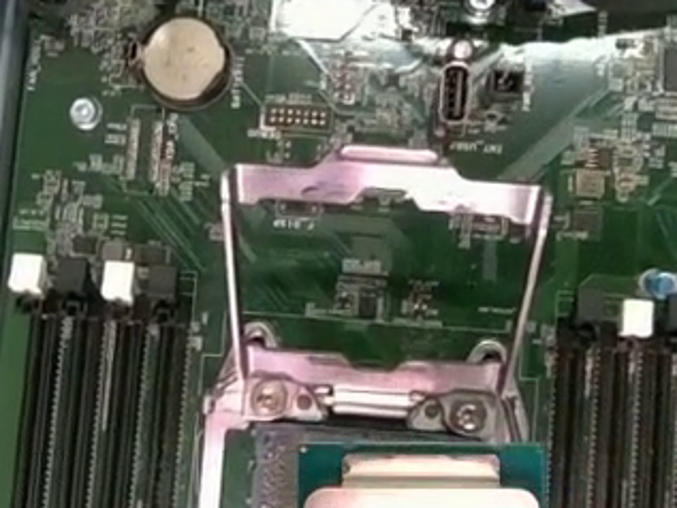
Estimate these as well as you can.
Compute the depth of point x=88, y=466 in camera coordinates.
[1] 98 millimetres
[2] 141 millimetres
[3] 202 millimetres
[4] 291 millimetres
3

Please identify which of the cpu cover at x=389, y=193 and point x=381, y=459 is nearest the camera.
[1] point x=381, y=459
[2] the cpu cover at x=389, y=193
1

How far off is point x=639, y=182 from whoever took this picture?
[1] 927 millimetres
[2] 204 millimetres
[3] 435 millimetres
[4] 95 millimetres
2

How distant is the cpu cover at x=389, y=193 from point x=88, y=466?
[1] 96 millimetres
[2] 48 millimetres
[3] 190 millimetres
1

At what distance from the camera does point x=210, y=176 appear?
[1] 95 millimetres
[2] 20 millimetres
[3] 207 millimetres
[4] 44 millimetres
3

